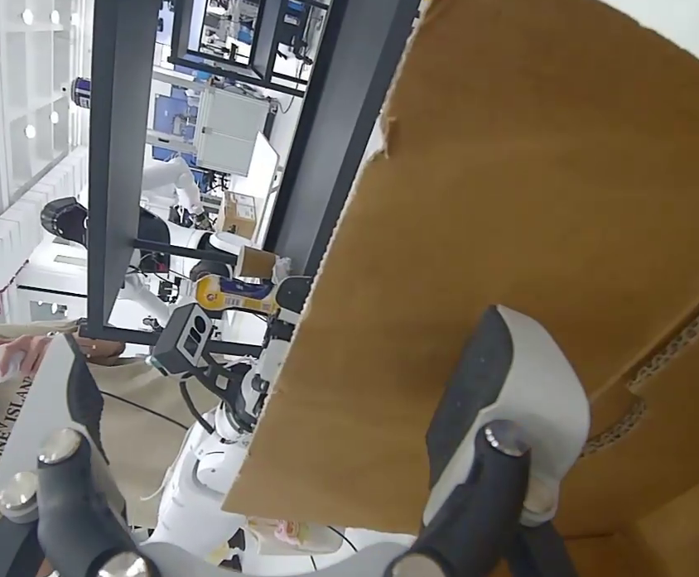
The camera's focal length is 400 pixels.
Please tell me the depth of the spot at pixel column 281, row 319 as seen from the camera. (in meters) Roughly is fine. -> 0.38
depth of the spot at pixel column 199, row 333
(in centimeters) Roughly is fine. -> 36
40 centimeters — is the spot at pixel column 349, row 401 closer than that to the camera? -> Yes.
